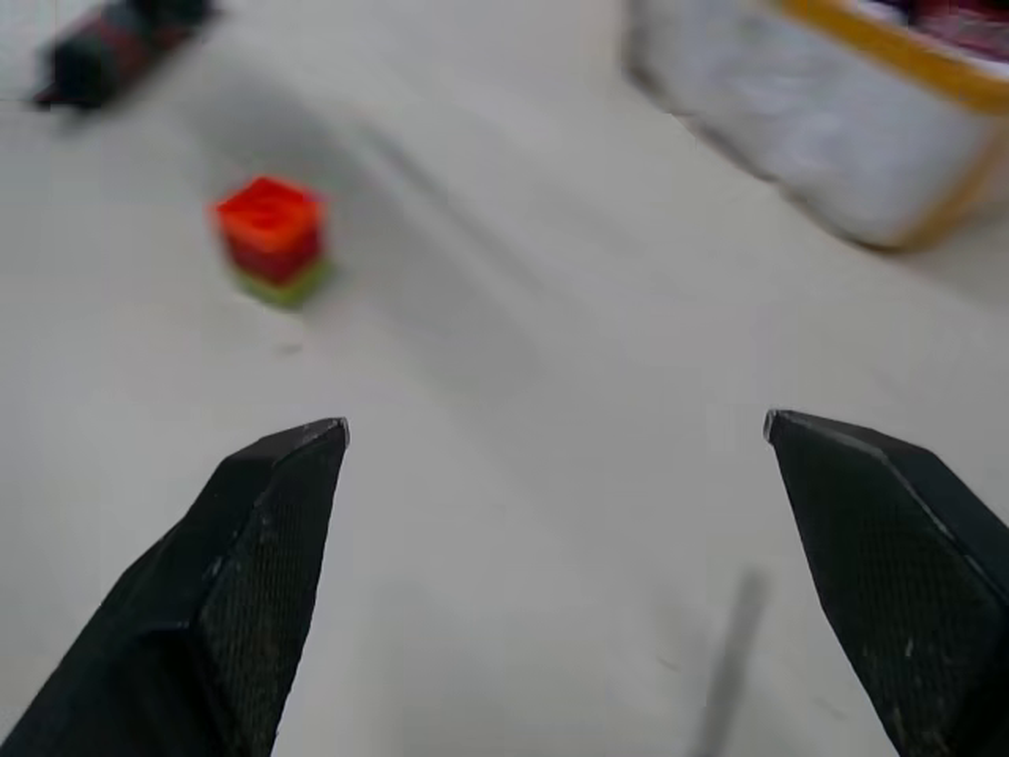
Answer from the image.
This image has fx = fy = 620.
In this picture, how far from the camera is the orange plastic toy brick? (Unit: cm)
24.1 centimetres
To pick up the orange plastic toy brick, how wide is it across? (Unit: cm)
3.8 centimetres
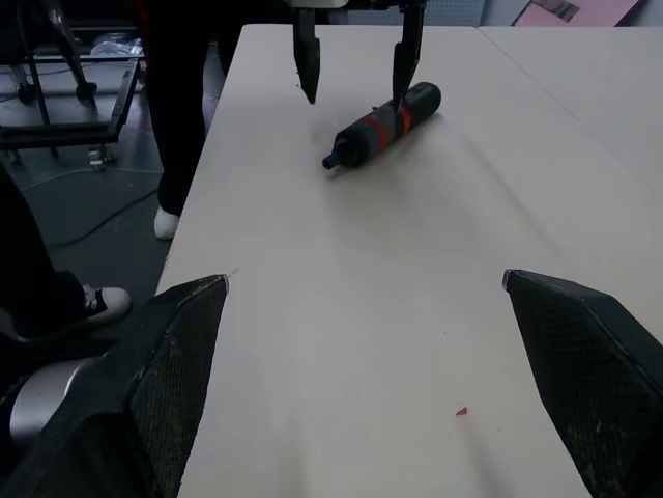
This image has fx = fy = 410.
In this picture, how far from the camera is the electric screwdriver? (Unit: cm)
32.6 centimetres
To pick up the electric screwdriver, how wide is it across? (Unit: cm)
3.0 centimetres
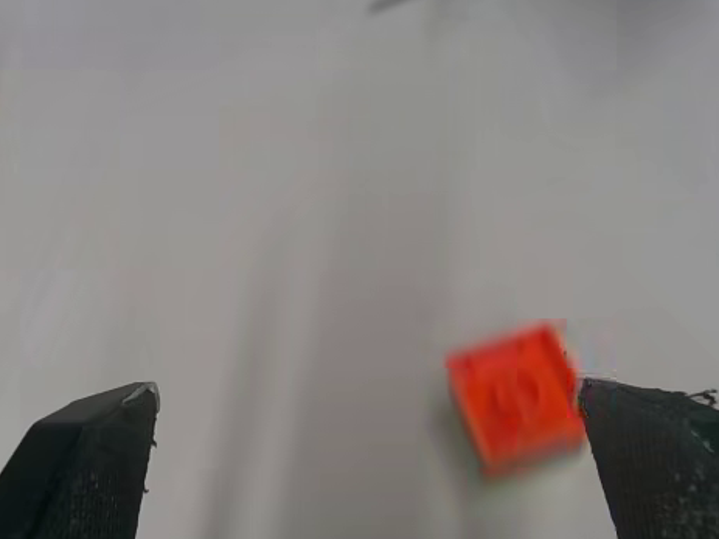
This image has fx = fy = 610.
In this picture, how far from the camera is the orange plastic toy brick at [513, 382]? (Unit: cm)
16.4 centimetres
